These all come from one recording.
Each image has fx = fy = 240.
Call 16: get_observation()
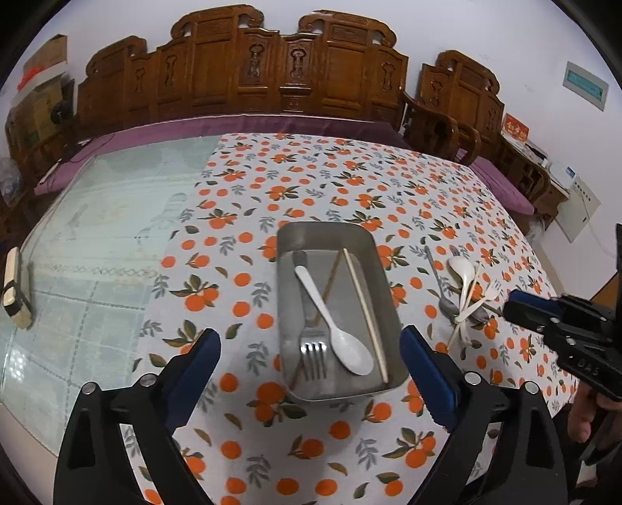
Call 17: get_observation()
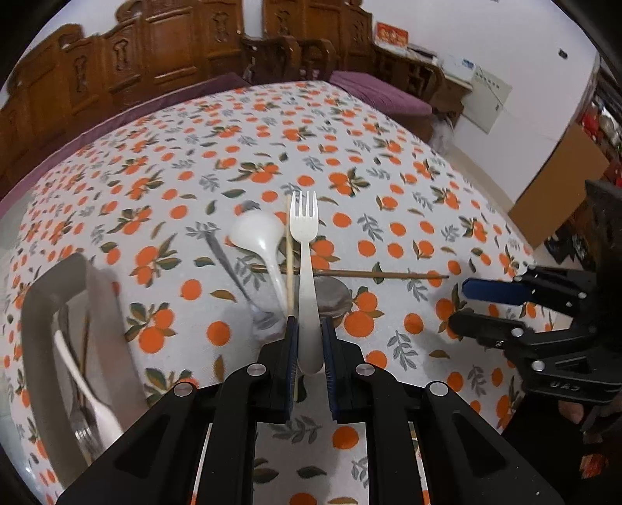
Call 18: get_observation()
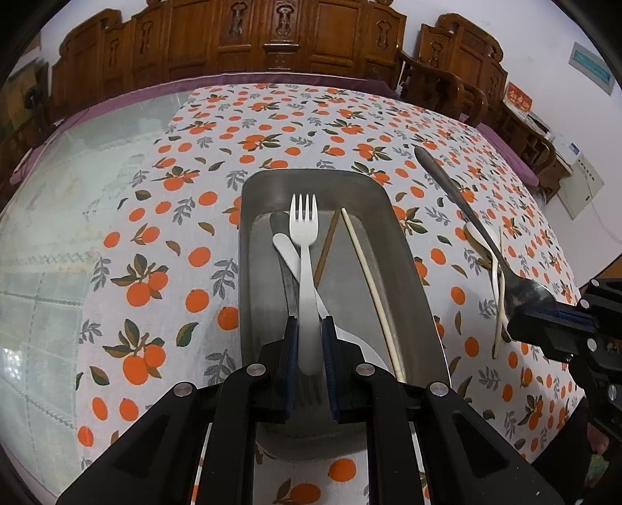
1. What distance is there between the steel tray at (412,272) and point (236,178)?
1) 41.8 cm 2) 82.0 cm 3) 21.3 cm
3
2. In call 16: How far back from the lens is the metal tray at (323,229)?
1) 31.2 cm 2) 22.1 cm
1
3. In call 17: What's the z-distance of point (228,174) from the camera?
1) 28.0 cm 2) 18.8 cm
1
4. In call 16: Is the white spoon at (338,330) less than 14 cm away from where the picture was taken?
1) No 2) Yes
1
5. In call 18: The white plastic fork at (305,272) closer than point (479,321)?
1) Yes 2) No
1
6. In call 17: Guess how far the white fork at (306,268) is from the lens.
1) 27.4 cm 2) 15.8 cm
2
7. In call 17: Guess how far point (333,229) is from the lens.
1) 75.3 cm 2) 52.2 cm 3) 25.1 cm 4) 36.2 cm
3
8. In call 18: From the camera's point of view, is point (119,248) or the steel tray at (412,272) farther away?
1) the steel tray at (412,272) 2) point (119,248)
2
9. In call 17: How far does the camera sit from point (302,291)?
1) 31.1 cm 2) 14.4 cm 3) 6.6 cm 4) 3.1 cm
2
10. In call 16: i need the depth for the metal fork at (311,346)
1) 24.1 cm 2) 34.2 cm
1
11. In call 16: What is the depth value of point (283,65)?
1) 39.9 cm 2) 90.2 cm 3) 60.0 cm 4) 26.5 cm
2
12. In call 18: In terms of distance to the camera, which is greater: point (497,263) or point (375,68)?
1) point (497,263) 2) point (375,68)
2
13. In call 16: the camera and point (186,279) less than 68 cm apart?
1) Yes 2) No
1
